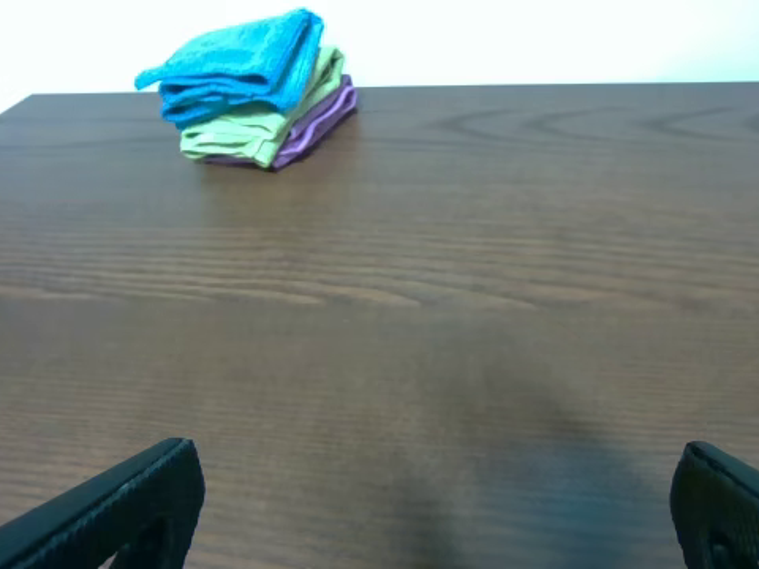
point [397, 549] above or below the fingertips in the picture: below
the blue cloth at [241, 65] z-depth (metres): 0.41
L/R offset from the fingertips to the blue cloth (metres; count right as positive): -0.15
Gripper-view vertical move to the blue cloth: up
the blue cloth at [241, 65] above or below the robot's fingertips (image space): above
